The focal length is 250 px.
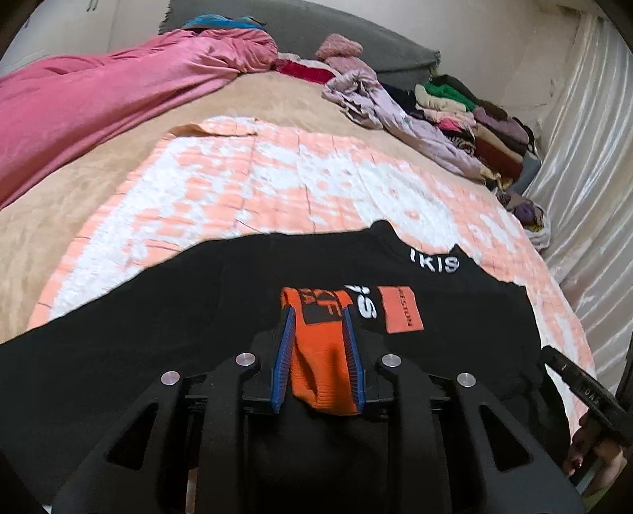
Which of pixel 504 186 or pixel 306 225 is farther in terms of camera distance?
pixel 504 186

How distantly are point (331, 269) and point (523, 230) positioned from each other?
783 millimetres

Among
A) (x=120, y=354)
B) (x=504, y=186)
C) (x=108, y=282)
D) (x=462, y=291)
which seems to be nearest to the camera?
(x=120, y=354)

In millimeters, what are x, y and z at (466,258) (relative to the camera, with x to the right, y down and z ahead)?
(203, 2, 294)

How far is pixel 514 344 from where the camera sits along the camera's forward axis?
220mm

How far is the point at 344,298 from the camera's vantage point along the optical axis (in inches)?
7.01

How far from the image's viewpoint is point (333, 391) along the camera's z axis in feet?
0.409

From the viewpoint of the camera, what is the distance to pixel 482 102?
1.259 m

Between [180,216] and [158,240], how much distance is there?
3.7cm

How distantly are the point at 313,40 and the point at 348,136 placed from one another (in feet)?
4.423

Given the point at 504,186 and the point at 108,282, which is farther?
the point at 504,186

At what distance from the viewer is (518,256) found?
0.431 meters

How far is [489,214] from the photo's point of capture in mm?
549

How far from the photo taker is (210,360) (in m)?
0.122

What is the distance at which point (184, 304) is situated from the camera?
0.141 meters

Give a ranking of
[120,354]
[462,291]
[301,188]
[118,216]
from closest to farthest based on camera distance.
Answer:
[120,354], [118,216], [462,291], [301,188]

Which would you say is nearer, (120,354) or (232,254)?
(120,354)

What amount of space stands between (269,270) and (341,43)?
1641mm

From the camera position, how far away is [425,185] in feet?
1.538

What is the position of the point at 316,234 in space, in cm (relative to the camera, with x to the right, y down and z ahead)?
(0.0, -2.0, 22.2)

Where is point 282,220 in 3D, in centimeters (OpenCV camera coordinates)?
(-3.5, -3.7, 25.2)

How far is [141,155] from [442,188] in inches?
23.97

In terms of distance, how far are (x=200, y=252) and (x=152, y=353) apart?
81 millimetres
